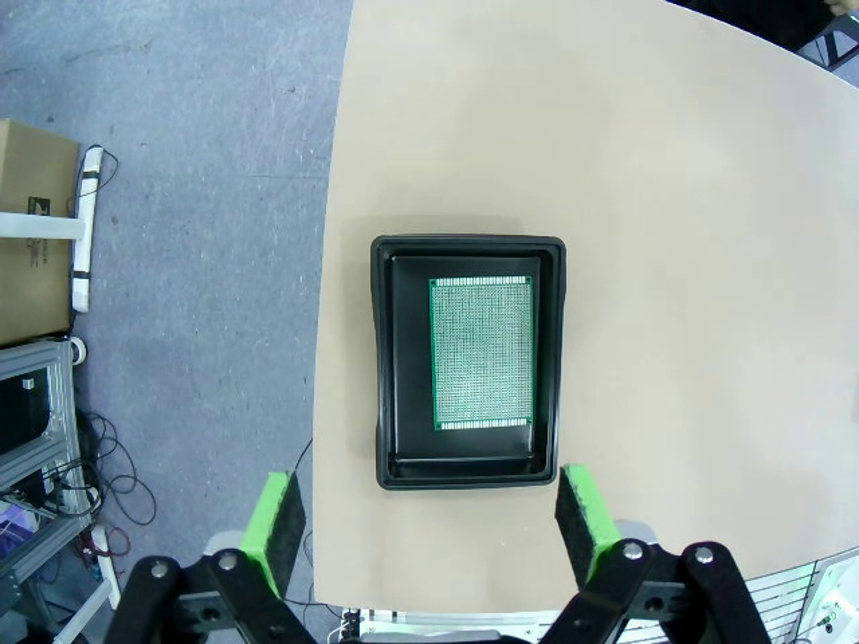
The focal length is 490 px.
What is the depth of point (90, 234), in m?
1.161
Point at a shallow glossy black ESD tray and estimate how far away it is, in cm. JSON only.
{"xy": [380, 362], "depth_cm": 33.8}
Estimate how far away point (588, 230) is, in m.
0.365
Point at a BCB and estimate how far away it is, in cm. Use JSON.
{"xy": [483, 352], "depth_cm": 37.1}
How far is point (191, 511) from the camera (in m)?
1.301
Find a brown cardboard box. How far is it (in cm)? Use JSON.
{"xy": [36, 286], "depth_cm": 101.4}
